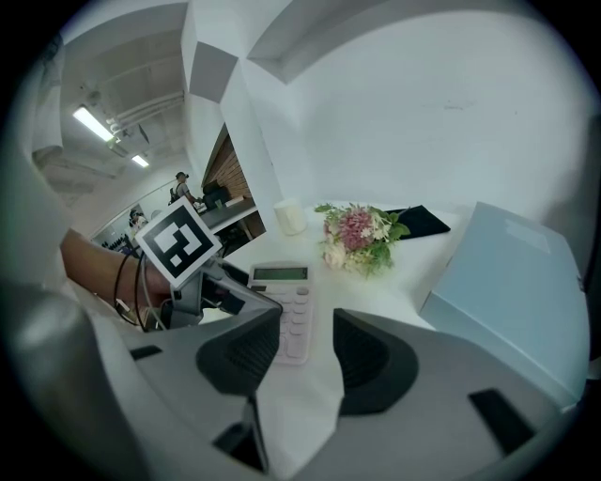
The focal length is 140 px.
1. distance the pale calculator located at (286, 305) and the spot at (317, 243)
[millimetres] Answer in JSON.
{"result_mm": 198}
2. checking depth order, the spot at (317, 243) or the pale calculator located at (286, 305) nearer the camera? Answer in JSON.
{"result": "pale calculator located at (286, 305)"}
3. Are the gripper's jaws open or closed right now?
Open
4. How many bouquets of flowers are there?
One
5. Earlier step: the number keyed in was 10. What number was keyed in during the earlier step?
The number keyed in was 10.
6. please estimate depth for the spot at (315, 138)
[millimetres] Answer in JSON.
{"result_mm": 540}
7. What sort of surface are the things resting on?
A white tabletop
